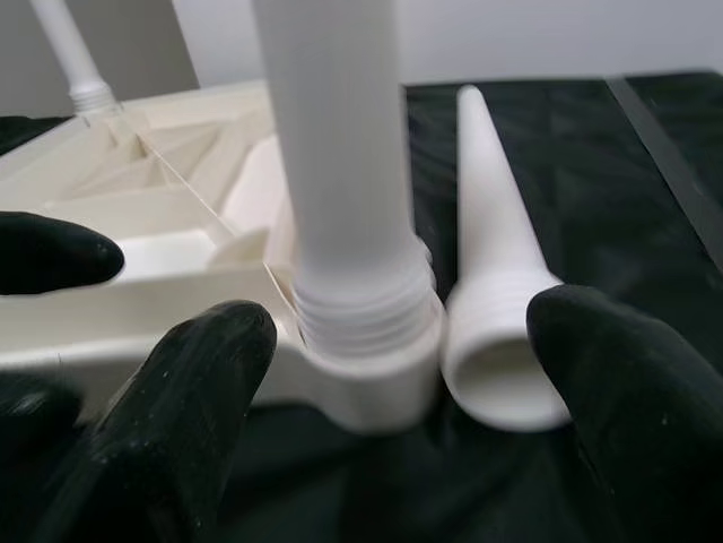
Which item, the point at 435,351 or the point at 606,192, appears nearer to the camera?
the point at 435,351

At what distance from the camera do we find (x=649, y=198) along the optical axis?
278mm

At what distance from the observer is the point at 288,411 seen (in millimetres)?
166

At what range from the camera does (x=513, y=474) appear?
0.136m

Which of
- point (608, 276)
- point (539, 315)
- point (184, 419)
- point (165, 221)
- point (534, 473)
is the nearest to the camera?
point (184, 419)

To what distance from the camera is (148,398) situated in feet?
0.198

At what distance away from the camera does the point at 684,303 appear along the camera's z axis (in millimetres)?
197

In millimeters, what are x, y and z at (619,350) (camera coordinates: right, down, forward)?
(39, 13, 70)

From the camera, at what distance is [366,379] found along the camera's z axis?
0.146 metres

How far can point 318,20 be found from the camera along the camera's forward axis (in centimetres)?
9.7

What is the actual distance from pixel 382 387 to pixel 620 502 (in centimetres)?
8.5

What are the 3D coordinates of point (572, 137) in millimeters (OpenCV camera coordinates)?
(170, -105, 378)

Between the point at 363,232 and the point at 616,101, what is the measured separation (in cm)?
43.5

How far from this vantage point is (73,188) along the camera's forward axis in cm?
33.6

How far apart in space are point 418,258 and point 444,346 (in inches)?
1.26

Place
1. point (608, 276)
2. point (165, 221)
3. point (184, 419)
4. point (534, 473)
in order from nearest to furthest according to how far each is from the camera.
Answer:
point (184, 419) → point (534, 473) → point (608, 276) → point (165, 221)

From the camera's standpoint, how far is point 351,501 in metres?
0.135

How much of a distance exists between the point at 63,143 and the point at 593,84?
0.529m

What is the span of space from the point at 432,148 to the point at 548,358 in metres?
0.312

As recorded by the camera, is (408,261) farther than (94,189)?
No

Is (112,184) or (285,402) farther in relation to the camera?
(112,184)

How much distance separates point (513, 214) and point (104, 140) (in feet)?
1.242

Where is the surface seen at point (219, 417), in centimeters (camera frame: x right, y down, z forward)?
(-2.2, 2.3, 7.0)
